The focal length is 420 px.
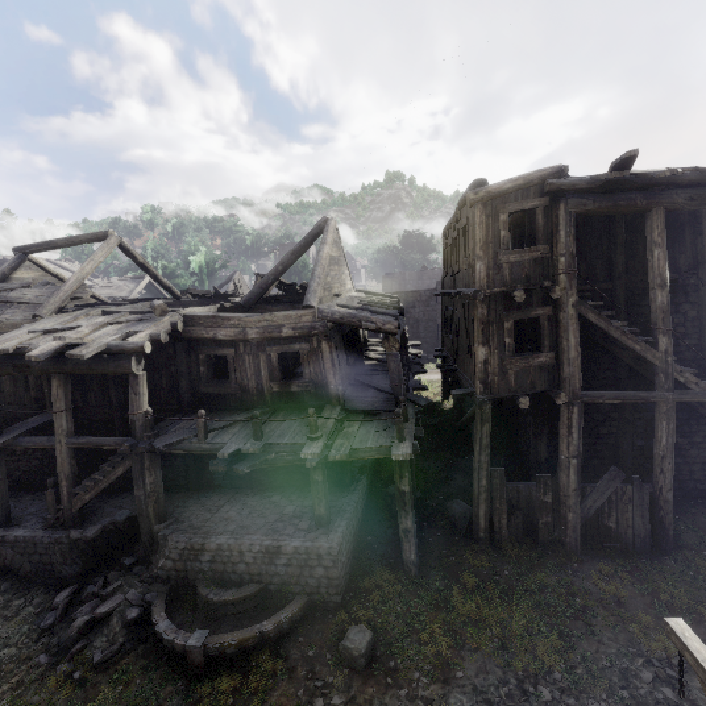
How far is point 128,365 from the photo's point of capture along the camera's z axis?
37.6 feet

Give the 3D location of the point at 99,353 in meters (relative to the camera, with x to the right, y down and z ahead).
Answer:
(-6.73, -0.02, 11.49)

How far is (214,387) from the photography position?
44.6ft

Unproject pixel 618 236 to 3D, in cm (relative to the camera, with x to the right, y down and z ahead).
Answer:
(795, -351, 1214)

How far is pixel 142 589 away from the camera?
37.2 feet

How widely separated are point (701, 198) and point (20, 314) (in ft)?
67.9

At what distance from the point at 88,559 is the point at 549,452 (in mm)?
13871

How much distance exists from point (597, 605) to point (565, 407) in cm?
447

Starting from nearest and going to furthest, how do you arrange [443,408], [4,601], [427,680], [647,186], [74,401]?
[427,680]
[647,186]
[4,601]
[74,401]
[443,408]

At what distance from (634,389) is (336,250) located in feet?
37.2

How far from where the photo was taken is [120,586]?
37.0ft

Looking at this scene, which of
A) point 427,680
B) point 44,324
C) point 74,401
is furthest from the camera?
point 74,401

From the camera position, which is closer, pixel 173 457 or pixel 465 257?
pixel 465 257

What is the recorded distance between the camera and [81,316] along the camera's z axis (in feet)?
44.9

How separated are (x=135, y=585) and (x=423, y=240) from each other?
71885 mm

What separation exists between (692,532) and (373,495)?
9044mm

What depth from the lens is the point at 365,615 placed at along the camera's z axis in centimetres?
1016

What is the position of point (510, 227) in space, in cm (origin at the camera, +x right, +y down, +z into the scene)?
(599, -481, 1553)

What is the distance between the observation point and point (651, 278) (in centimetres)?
1042

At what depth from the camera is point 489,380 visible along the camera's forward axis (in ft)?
36.8

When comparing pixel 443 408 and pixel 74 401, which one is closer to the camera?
pixel 74 401

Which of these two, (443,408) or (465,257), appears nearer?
(465,257)

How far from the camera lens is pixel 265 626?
9.76m
